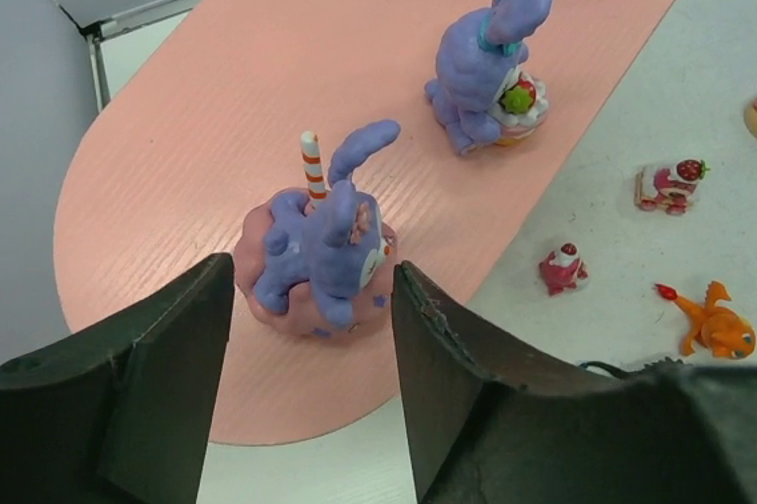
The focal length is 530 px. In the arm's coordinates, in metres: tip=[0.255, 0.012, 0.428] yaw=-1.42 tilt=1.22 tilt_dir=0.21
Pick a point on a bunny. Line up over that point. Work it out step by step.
Bunny: pixel (483, 51)
Where the gripper would land: (319, 281)
Gap right in the image ≈ 0.054 m
Gap up in the image ≈ 0.074 m
Image right, in the arm's axes = (cos(yaw), sin(yaw)) = (cos(-1.42), sin(-1.42)) = (0.150, -0.989)
Image up, in the arm's axes = (-sin(yaw), cos(yaw)) = (0.989, 0.150)
Move = gap right * image right + gap up * image up = 0.054 * (0.150, -0.989) + 0.074 * (0.989, 0.150) = (0.081, -0.042) m
Target = tip + move = (0.255, 0.012) + (0.081, -0.042) = (0.336, -0.030) m
Distance to move = sqrt(0.081^2 + (-0.042)^2) = 0.091 m
Lined up already (within 0.02 m)? 0.091 >= 0.02, so no
